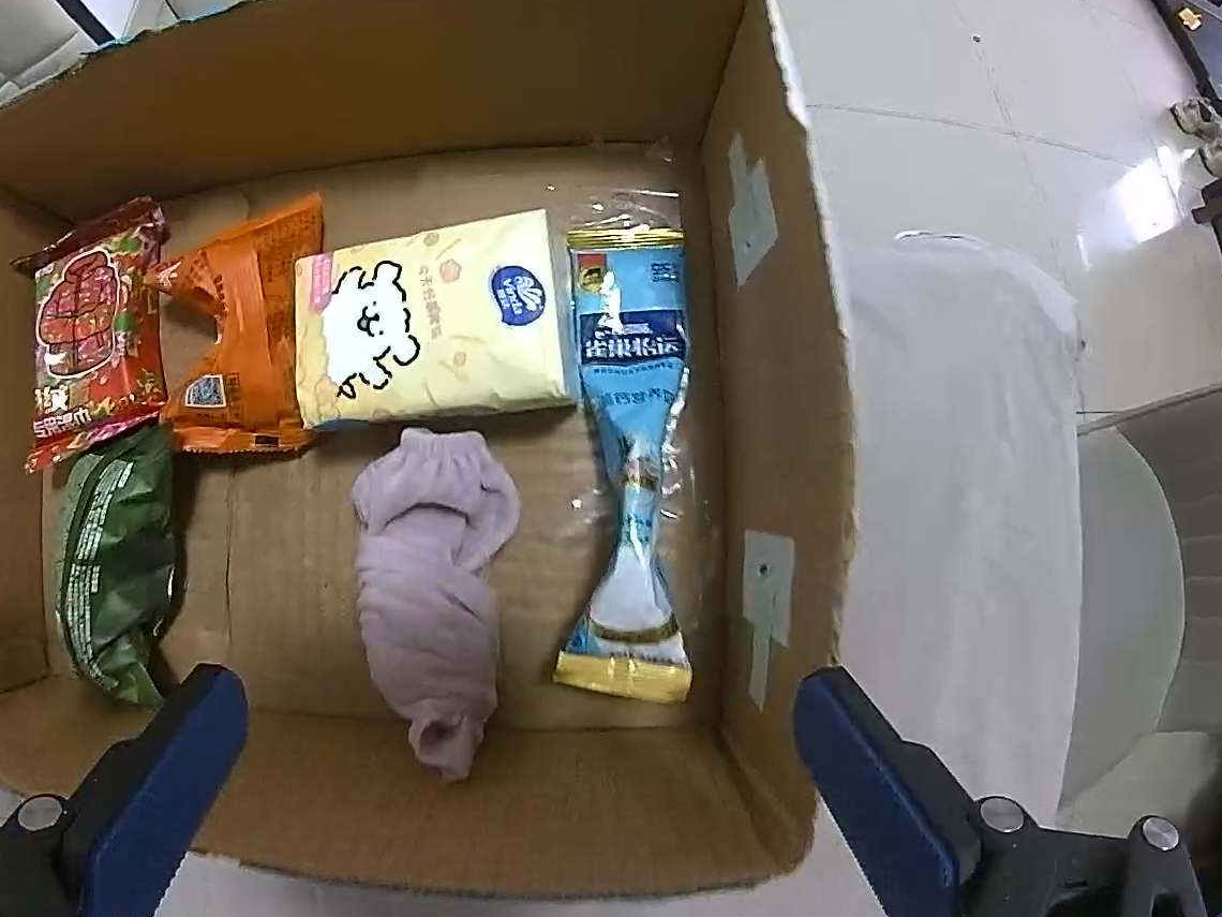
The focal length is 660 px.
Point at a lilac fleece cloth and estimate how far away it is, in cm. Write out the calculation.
Position in the image: (436, 505)
Endpoints: (424, 763), (438, 435)
Size in pixels = √((438 − 424)² + (763 − 435)²) = 328 px
True size ≈ 10.6 cm
Distance = focal length × true size ÷ size in pixels = 660 × 10.6 ÷ 328 = 21.3 cm
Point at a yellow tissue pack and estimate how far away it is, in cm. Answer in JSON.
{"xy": [443, 322], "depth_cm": 20.8}
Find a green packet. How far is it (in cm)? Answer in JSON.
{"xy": [115, 564], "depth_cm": 22.3}
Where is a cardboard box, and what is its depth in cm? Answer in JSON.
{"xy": [466, 89], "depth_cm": 22.1}
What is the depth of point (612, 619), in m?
0.209
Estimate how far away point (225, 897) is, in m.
0.262
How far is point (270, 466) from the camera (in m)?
0.267
